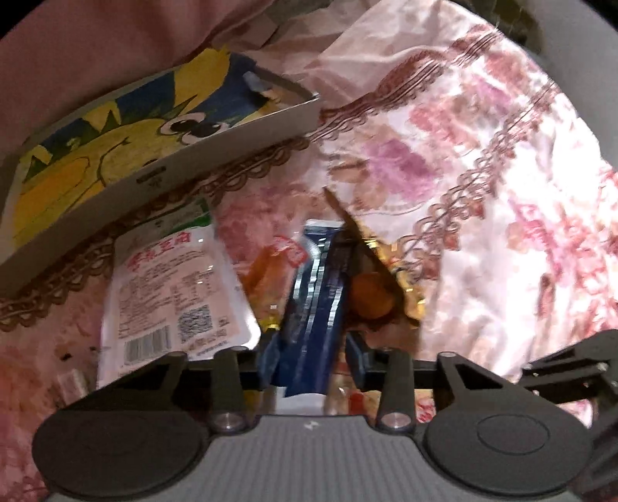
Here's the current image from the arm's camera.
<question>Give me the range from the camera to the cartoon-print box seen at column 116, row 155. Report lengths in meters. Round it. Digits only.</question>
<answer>0.24</answer>
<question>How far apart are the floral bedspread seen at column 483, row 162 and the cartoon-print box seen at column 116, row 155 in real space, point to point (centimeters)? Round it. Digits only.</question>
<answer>42</answer>
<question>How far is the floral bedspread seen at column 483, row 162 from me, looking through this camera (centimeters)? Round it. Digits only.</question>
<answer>29</answer>
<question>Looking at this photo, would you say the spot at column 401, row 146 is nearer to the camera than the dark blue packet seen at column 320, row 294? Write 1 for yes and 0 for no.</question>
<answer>0</answer>
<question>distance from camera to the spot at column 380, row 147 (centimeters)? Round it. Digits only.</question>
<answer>28</answer>
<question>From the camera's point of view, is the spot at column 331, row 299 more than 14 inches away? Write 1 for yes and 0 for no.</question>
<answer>0</answer>
